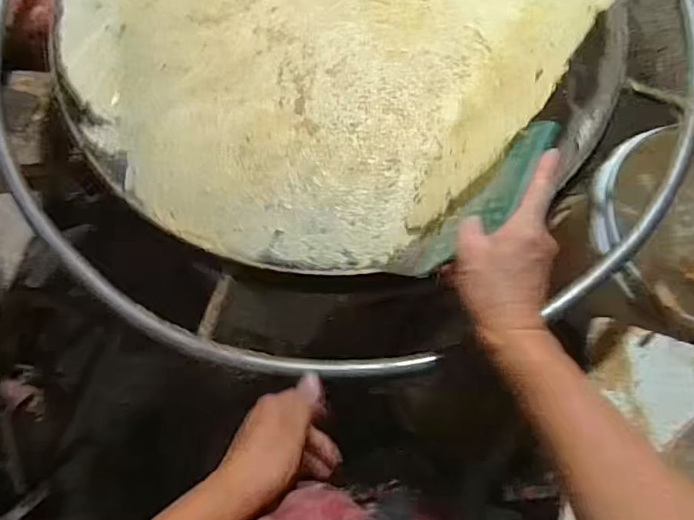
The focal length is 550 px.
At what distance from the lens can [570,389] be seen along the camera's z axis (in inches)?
14.88

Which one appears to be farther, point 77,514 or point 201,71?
point 77,514

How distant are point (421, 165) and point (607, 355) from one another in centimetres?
33.0

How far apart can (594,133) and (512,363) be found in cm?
29.6

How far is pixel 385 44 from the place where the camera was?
0.576 m

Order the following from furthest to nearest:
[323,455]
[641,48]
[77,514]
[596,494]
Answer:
1. [77,514]
2. [641,48]
3. [323,455]
4. [596,494]

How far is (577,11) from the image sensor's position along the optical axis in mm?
519

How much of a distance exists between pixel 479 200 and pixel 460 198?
17 millimetres

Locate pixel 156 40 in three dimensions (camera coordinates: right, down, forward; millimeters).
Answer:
(-212, -246, 582)

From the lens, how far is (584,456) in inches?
14.32

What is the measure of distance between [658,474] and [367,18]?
0.486 metres

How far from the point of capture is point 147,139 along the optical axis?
0.558m

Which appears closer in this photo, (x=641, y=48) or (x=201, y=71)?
(x=201, y=71)

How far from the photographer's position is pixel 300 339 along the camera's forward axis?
1.304m

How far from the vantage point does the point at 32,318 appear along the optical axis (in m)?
1.340

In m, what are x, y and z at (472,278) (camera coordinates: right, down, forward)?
(0.094, 0.011, 0.425)

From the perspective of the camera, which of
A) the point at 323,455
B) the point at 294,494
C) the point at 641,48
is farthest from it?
the point at 641,48

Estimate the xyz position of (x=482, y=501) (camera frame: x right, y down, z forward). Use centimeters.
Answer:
(30.2, 52.2, 133.0)

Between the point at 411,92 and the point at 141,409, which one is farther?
the point at 141,409

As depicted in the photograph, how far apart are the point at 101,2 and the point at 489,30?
1.434 feet

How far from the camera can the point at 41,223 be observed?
0.565 metres

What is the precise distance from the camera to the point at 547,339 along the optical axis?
0.398 m

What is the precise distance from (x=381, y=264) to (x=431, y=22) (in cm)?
28.1
